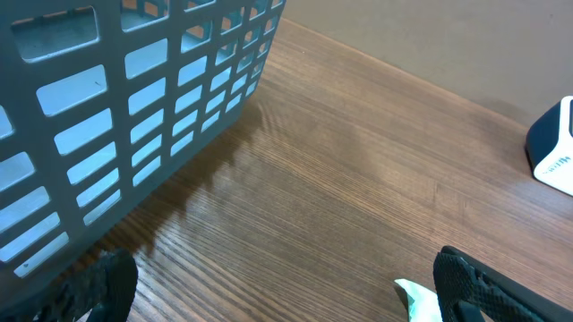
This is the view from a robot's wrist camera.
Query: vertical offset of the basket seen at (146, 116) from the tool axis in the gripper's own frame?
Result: It's 24mm up in the gripper's frame.
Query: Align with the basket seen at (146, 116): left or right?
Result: My answer: left.
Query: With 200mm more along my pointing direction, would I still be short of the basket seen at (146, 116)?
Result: Nope
